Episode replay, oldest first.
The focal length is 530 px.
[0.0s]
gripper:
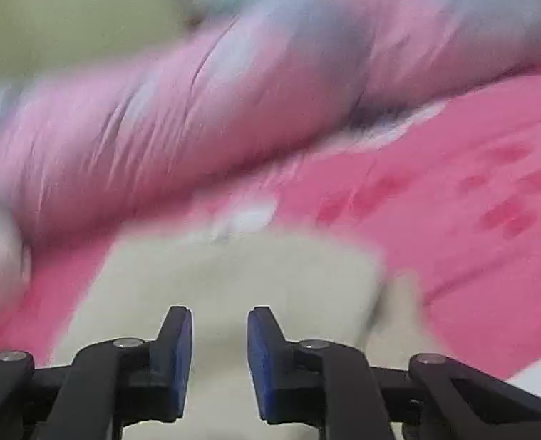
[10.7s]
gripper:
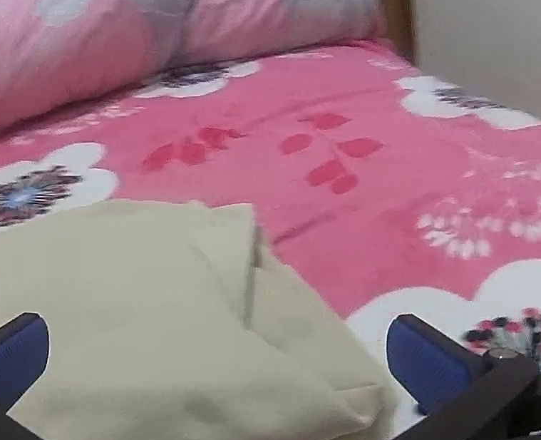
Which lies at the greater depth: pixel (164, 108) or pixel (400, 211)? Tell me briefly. The farther one is pixel (164, 108).
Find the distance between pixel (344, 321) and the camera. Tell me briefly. 37.0 cm.
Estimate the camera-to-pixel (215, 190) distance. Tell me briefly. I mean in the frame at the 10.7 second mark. Depth: 56.6 cm.
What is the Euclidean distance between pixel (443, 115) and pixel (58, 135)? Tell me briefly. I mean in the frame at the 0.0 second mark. Around 60.2 cm.
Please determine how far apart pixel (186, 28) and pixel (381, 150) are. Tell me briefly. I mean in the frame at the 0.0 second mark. Somewhere around 191.6 cm.
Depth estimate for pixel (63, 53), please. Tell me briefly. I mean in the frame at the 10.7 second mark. Roughly 73.3 cm from the viewpoint.
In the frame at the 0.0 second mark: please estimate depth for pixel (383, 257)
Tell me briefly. About 44.2 cm from the camera.
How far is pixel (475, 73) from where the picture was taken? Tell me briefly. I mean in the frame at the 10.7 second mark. It's about 160.3 cm away.
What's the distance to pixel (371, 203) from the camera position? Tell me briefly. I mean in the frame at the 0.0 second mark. It's about 57.1 cm away.
